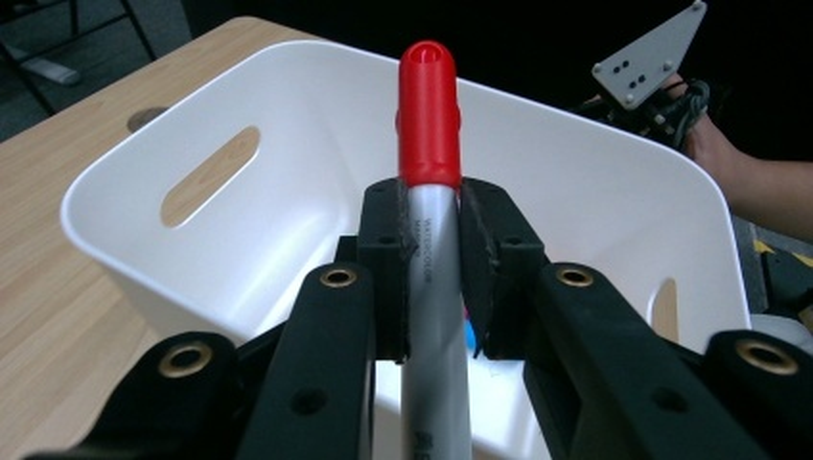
| the red-capped marker at x=428, y=123 distance to camera (inches) | 5 |
